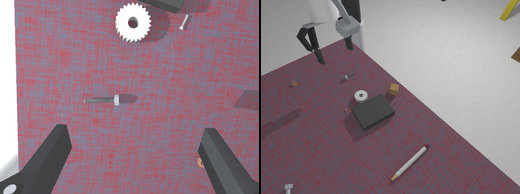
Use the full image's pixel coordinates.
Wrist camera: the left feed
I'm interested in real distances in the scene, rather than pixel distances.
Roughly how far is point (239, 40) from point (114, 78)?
0.589 ft

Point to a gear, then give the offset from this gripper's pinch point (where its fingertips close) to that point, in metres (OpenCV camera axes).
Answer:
(135, 16), offset (0.004, -0.125, 0.072)

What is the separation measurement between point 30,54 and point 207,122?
0.862 ft

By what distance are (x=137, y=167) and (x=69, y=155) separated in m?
0.104

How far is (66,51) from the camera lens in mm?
201

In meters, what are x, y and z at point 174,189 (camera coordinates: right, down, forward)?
(0.074, 0.154, 0.261)

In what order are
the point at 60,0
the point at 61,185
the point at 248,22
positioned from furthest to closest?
the point at 61,185
the point at 248,22
the point at 60,0

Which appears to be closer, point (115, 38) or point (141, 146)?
point (115, 38)

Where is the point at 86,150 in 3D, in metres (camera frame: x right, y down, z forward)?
(-0.064, 0.079, 0.233)

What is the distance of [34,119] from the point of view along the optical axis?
217 millimetres

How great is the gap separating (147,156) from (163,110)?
7.5cm

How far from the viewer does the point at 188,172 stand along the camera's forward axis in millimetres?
255

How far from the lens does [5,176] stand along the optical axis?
310mm

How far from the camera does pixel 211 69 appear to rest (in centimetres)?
22.1

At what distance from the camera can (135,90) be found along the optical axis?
21.9cm

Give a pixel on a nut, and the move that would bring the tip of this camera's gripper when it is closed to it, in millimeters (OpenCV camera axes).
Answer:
(199, 163), offset (106, 73, 132)

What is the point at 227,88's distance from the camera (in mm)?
229

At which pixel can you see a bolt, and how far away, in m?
(183, 22), 0.201 m

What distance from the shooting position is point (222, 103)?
0.233m
